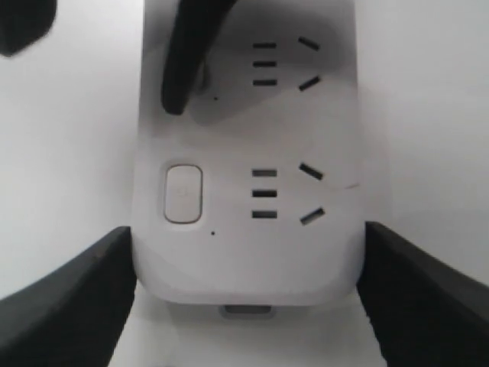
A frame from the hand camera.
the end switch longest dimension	1.8 cm
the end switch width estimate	1.1 cm
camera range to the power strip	10.7 cm
